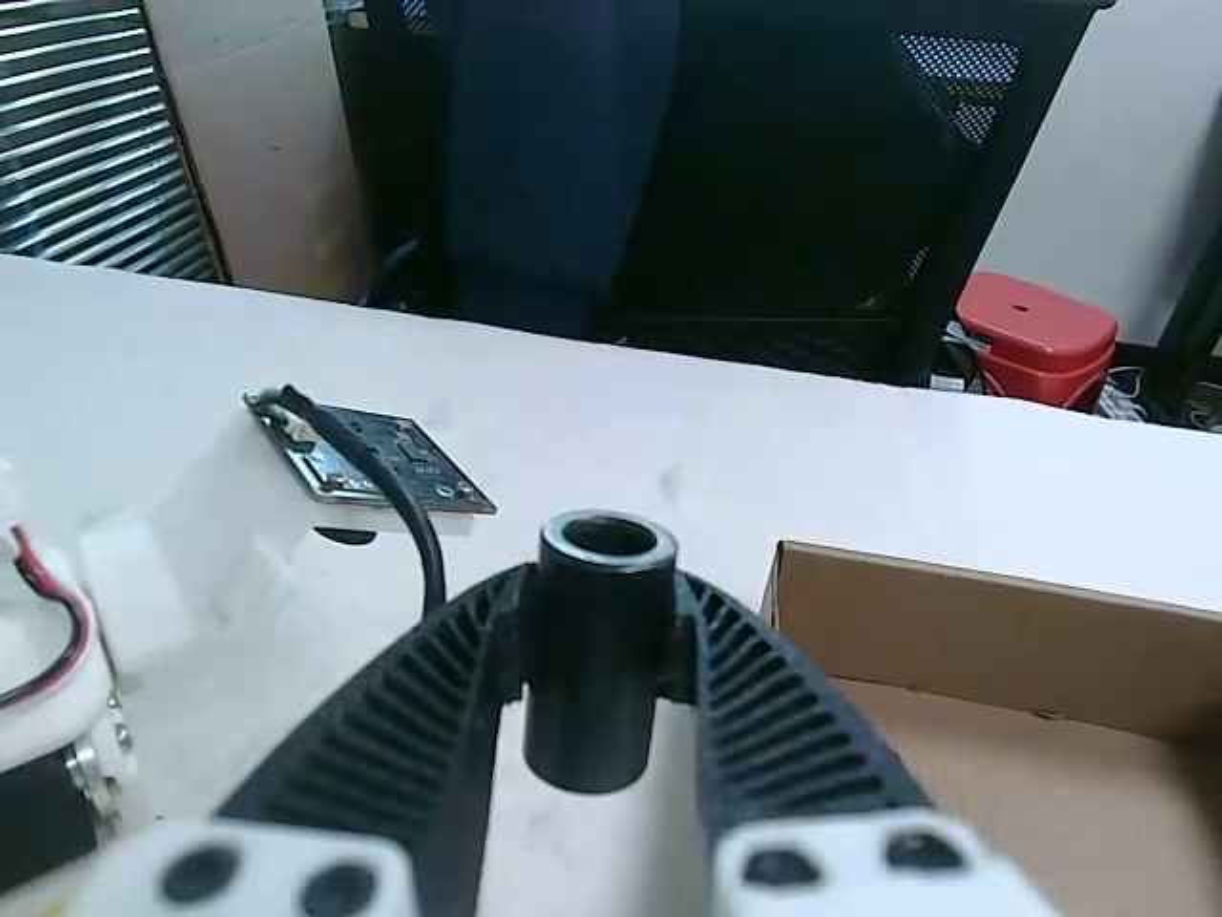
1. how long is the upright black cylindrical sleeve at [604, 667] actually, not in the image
1.7 in
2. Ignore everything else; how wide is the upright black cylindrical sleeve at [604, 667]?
0.9 in
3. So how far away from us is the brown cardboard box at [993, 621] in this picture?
10.3 in
